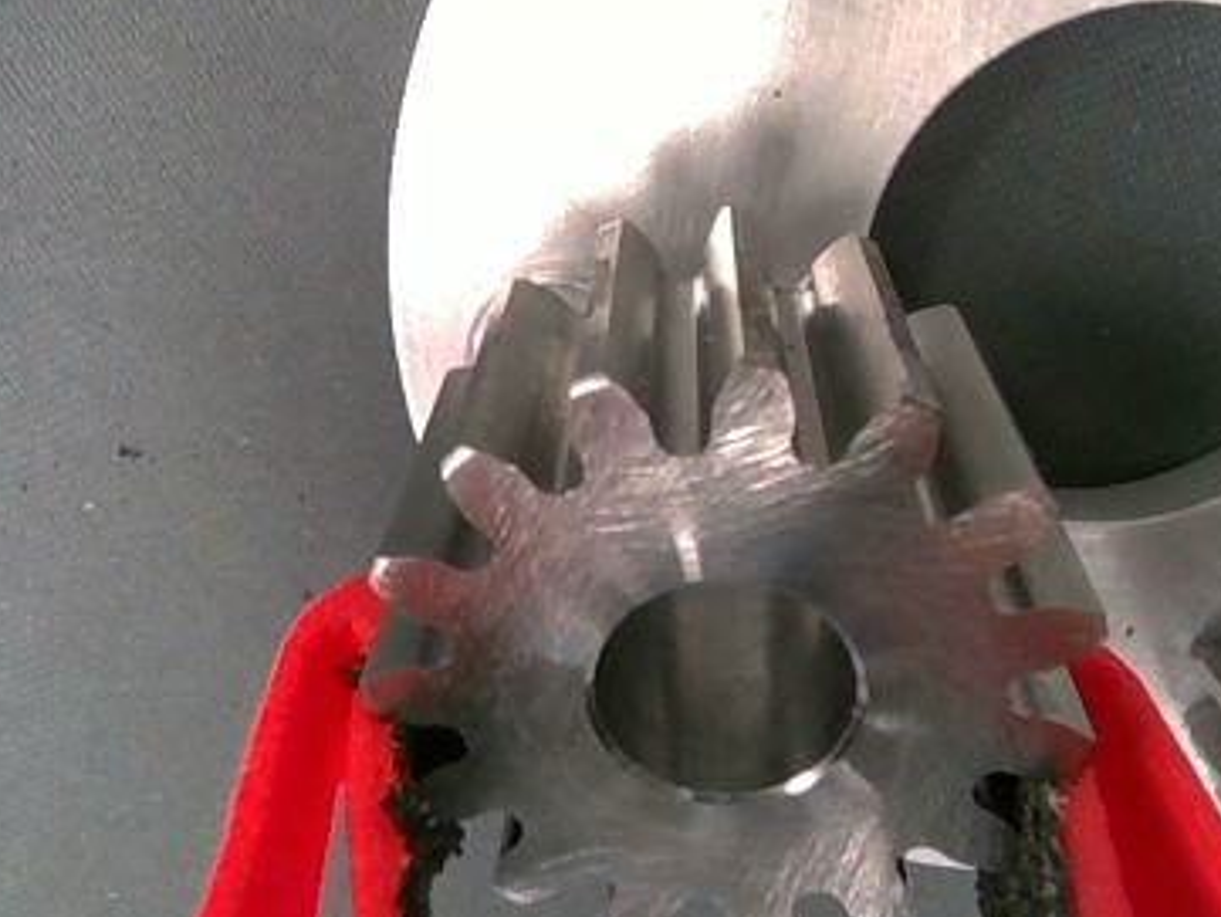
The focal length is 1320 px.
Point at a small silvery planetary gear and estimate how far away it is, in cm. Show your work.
Position in the image: (732, 678)
Opposite edges: (466, 748), (1011, 426)
Size in pixels = sqrt((1011 - 466)**2 + (748 - 426)**2) = 633 px
Physical size ~ 3.7 cm
Distance from the camera = focal length * physical size / size in pixels = 1320 * 3.7 / 633 = 7.7 cm
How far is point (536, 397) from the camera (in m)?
0.081
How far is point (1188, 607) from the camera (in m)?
0.129
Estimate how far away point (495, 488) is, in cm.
7.2
